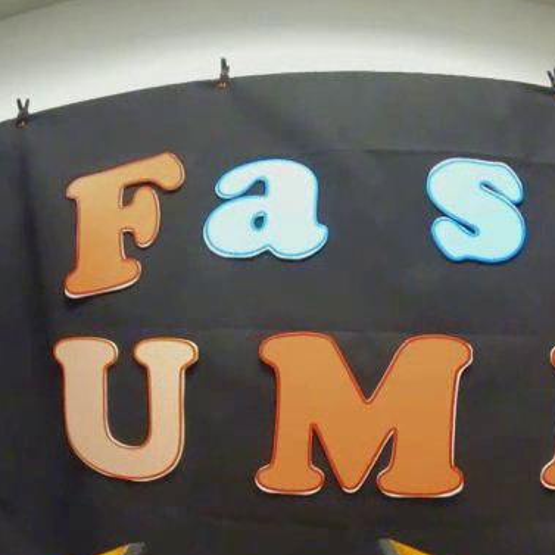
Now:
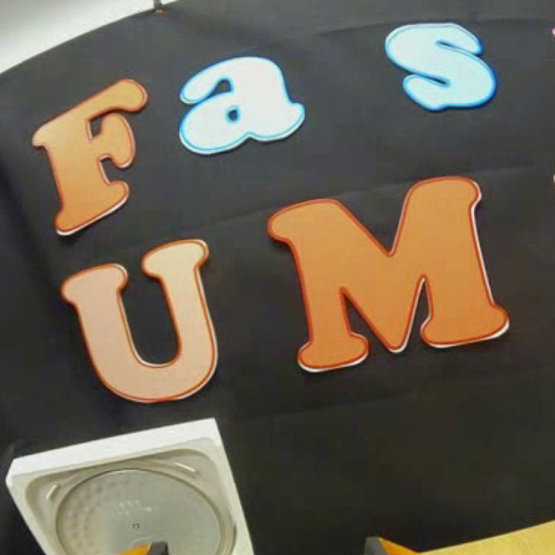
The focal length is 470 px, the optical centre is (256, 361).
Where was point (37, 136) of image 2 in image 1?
[72, 187]
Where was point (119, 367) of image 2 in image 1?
[89, 437]
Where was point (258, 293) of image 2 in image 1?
[234, 407]
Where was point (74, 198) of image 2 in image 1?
[89, 262]
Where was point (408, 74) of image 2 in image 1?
[440, 215]
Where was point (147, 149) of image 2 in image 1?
[170, 234]
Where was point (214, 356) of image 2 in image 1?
[178, 453]
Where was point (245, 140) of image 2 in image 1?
[262, 252]
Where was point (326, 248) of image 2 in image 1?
[308, 381]
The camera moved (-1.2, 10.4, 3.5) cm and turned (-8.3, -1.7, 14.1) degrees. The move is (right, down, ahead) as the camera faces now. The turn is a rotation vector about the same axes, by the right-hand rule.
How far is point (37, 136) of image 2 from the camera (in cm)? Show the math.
Match in image 1: (72, 187)
Lens distortion: too large to triangulate
Depth ≈ 85.4 cm
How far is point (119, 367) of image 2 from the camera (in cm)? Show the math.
Match in image 1: (89, 437)
Lens distortion: too large to triangulate
Depth ≈ 89.1 cm
